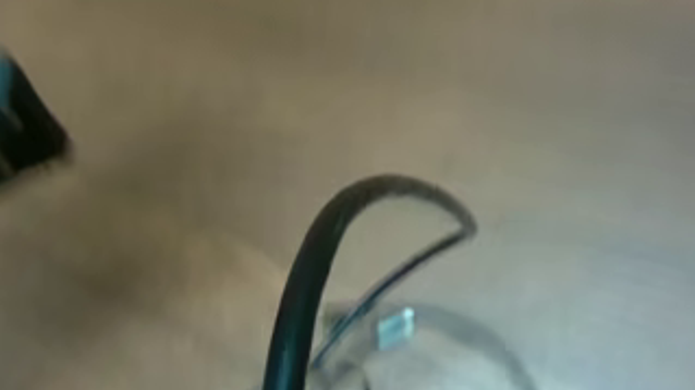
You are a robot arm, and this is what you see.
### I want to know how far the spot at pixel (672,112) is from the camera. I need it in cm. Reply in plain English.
Around 53.6 centimetres.

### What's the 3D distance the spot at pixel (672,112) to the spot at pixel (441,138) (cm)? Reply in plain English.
16.7 centimetres or so.

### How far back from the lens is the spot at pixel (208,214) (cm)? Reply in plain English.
About 58.7 centimetres.

